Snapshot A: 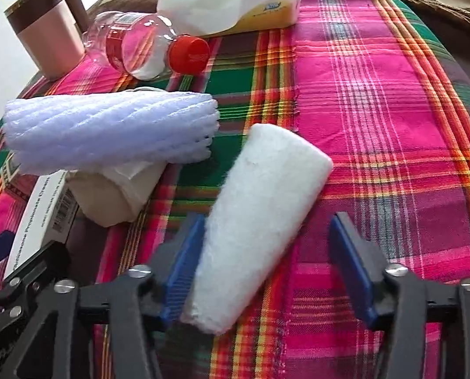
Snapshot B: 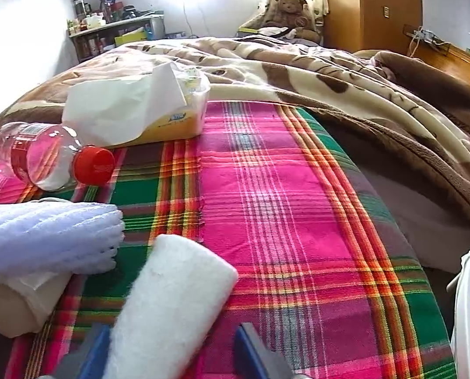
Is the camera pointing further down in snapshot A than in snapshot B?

yes

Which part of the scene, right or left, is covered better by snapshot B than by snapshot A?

right

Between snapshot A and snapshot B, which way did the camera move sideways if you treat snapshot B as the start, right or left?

left

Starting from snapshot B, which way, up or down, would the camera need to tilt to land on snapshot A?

down

